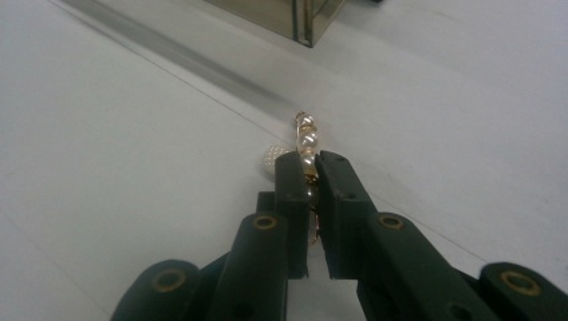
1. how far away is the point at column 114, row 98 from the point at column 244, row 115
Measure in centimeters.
~6.6 centimetres.
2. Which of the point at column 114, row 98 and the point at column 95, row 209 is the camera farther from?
The point at column 114, row 98.
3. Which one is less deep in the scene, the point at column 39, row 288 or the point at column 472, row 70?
The point at column 39, row 288.
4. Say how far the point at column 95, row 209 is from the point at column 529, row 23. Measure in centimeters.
~22.7 centimetres.
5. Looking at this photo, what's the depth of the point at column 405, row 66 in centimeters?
~14.2 centimetres.
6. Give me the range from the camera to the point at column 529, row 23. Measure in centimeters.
~15.0 centimetres.
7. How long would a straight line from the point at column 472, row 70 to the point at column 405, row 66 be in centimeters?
~3.2 centimetres.
